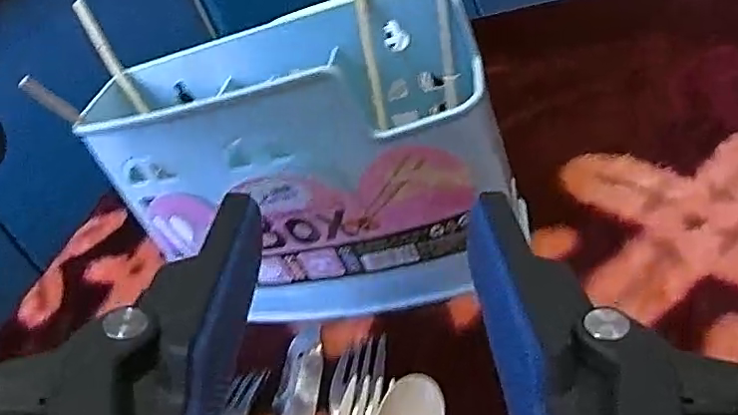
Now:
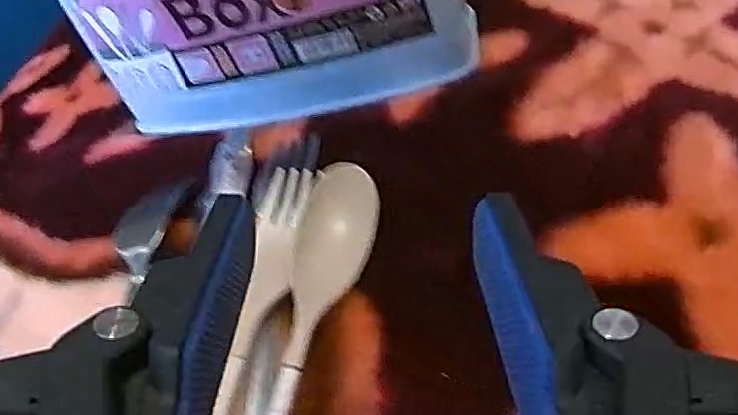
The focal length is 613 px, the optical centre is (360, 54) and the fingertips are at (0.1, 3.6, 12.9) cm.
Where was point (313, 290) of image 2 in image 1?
out of view
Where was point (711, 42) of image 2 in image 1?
out of view
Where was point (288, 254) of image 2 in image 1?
out of view
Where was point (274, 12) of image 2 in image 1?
[343, 232]
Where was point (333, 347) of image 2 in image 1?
out of view
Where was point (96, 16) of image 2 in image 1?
[168, 224]
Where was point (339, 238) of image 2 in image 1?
out of view
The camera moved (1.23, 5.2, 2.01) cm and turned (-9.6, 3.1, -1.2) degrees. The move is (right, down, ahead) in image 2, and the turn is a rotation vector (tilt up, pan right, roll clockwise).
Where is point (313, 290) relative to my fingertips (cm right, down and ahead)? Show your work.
Same point in image 1: out of view, so can't triangulate
Depth by eye ≈ 19.2 cm
Right of the camera ≈ -1.6 cm
Down from the camera ≈ 7.8 cm
From the fingertips = (right, down, depth) - fingertips = (-1.6, 7.8, 19.2) - (0.1, 3.6, 12.9) = (-1.7, 4.2, 6.3) cm
Would the fingertips close on that exact spot? no
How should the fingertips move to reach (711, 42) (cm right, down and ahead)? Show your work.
Same point in image 1: out of view, so can't triangulate
Depth by eye ≈ 23.6 cm
Right of the camera ≈ 15.3 cm
Down from the camera ≈ -0.5 cm
From the fingertips = (right, down, depth) - fingertips = (15.3, -0.5, 23.6) - (0.1, 3.6, 12.9) = (15.2, -4.1, 10.7) cm
Would the fingertips close on that exact spot? no
